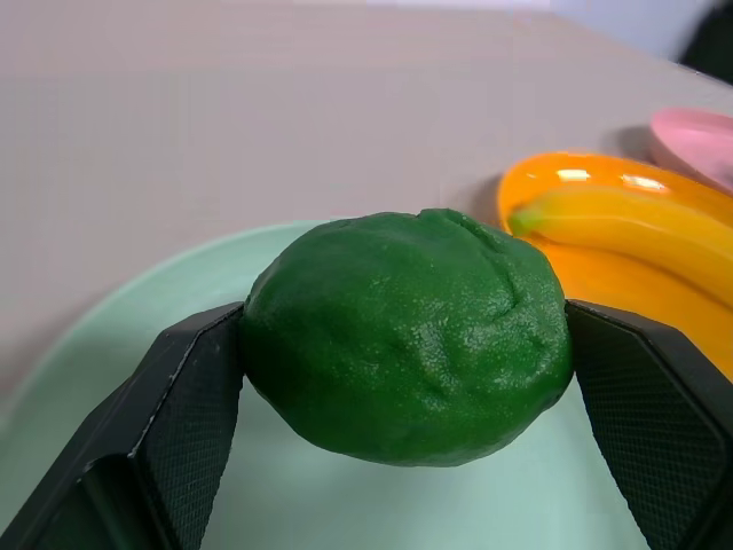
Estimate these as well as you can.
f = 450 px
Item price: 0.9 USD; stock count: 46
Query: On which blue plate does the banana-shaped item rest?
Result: The plate is orange, not blue.
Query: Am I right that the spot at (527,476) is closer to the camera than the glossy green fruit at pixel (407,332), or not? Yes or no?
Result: no
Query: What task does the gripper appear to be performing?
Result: Picking up or placing an object.
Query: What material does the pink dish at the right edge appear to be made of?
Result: Plastic, by appearance.
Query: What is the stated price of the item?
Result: 0.9 USD
